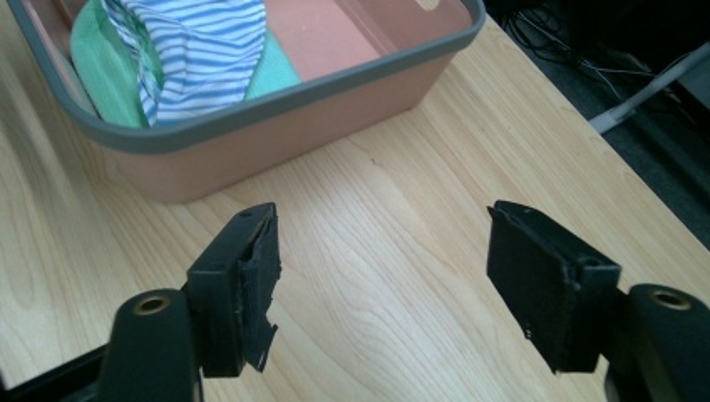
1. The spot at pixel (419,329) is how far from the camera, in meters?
I'd estimate 0.240 m.
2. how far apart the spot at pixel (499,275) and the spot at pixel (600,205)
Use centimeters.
I get 30.9 cm.
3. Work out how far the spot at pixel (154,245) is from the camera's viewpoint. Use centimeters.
About 22.1 cm.
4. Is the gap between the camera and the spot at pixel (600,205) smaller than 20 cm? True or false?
false
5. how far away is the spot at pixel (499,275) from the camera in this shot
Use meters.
That's 0.092 m.
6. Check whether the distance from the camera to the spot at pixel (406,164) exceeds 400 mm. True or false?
false
